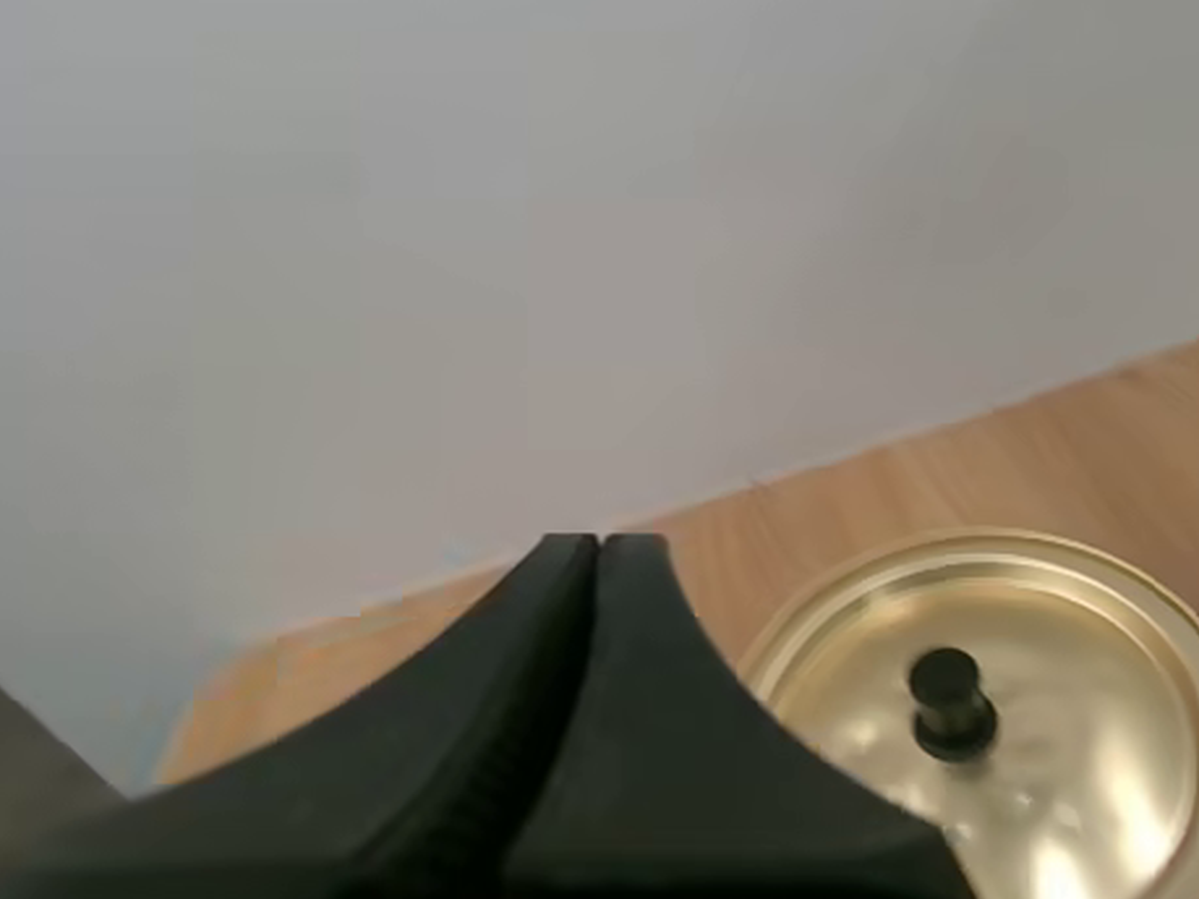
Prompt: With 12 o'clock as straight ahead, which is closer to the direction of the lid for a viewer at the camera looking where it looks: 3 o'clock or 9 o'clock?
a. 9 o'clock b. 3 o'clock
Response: b.

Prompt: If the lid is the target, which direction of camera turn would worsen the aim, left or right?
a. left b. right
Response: a.

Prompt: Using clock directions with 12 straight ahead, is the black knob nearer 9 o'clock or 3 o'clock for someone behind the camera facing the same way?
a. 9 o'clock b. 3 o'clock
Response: b.

